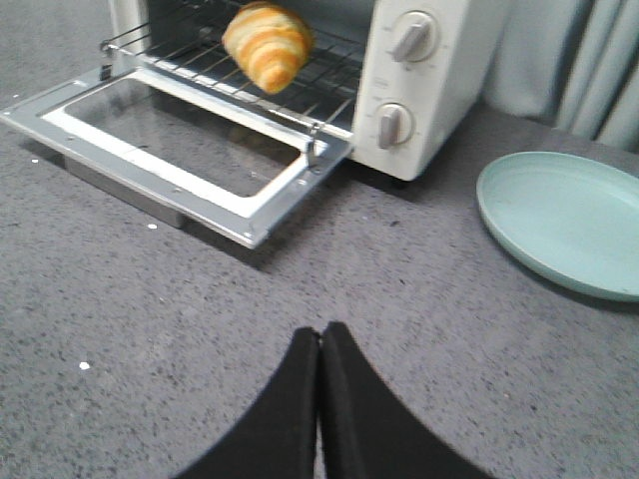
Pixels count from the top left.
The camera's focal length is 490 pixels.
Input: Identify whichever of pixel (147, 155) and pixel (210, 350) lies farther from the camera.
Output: Pixel (147, 155)
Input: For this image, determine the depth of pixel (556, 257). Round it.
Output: About 43 centimeters
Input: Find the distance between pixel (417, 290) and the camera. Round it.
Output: About 38 centimeters
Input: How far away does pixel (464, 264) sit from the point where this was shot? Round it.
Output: About 41 centimeters
